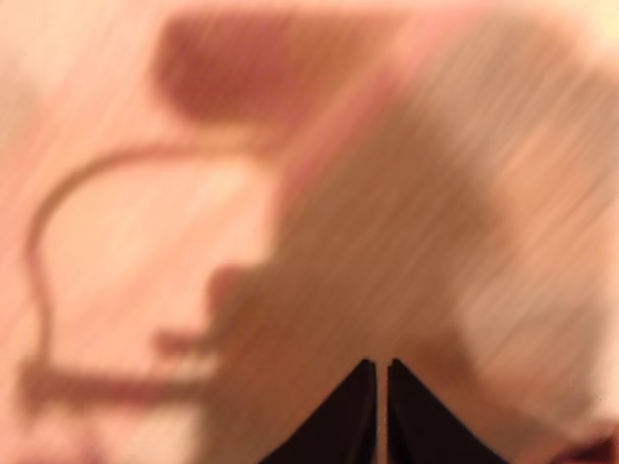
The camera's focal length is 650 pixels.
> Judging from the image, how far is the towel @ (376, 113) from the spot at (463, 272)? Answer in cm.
4.4
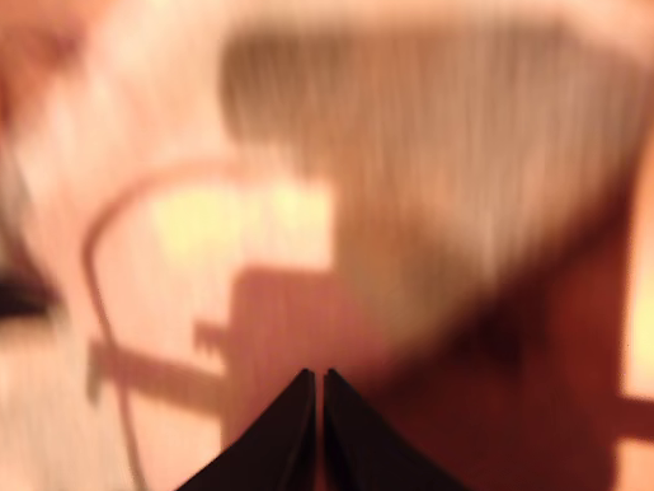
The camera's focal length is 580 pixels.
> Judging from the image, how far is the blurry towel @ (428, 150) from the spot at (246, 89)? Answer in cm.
5.8
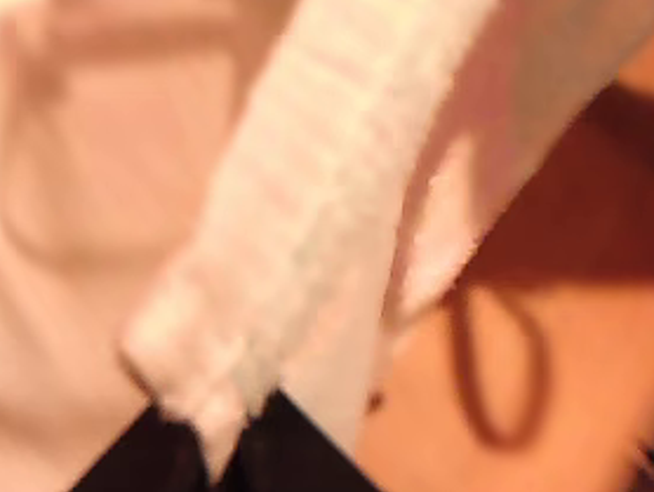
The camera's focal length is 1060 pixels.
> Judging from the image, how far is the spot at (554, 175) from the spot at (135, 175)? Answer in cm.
13.9
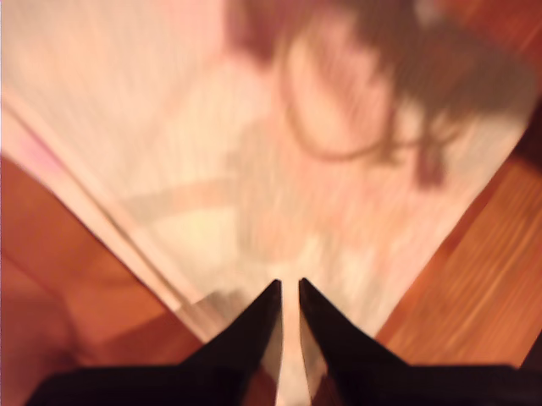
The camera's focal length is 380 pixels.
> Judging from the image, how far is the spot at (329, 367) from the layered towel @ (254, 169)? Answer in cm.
12.7
